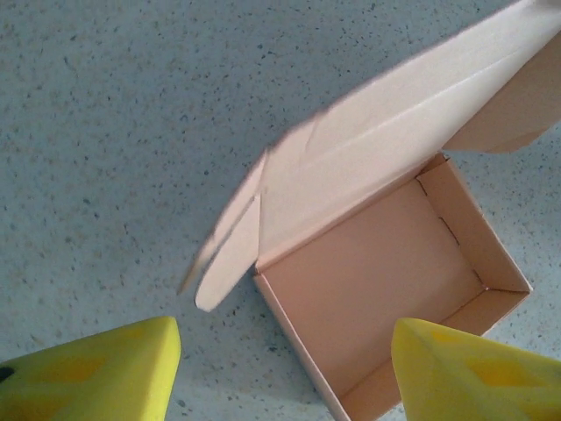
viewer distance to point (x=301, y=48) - 27 centimetres.
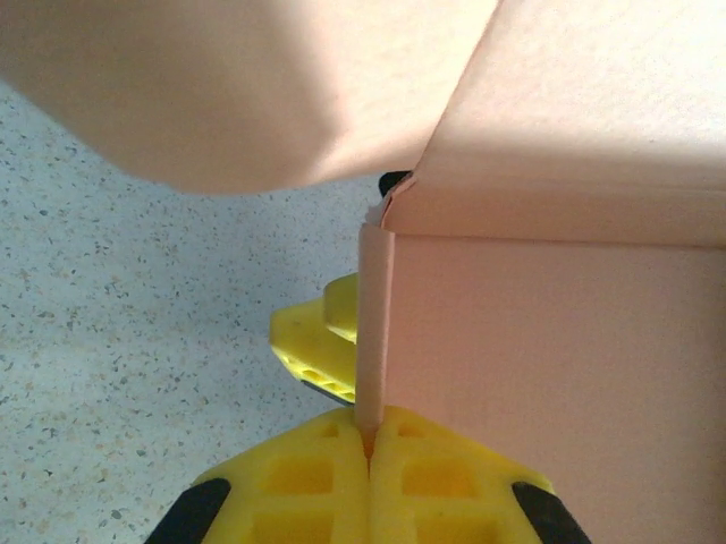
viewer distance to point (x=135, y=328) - 23 centimetres.
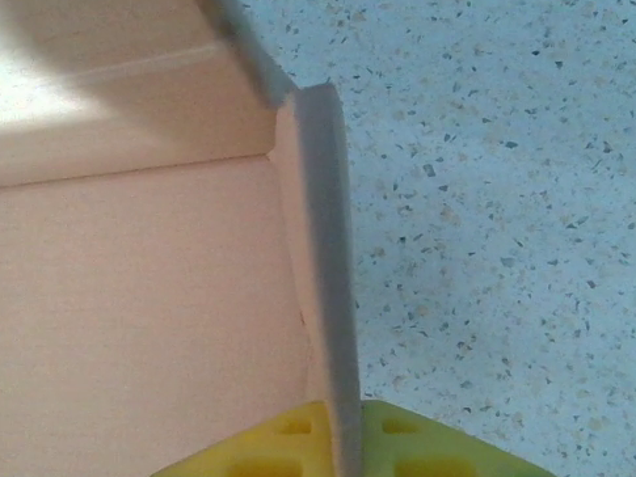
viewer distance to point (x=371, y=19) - 18 centimetres.
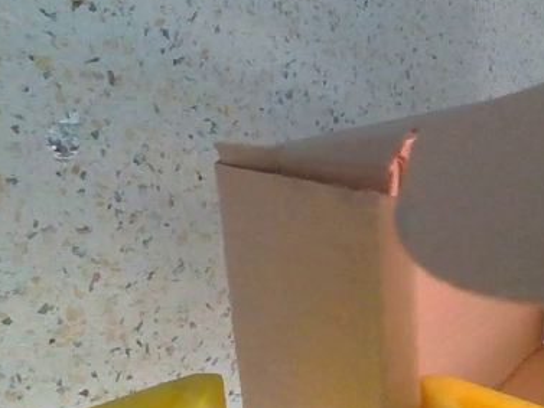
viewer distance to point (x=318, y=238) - 8 centimetres.
